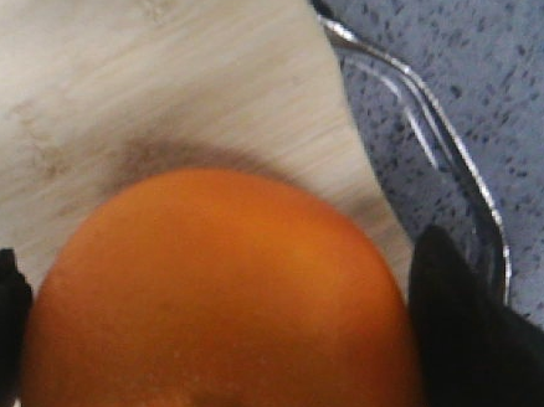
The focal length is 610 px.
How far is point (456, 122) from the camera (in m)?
0.16
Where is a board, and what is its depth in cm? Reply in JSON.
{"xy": [44, 52], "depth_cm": 14.0}
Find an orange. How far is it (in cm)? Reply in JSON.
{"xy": [217, 344], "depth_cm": 9.3}
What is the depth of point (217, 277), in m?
0.10
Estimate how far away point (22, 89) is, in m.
0.14
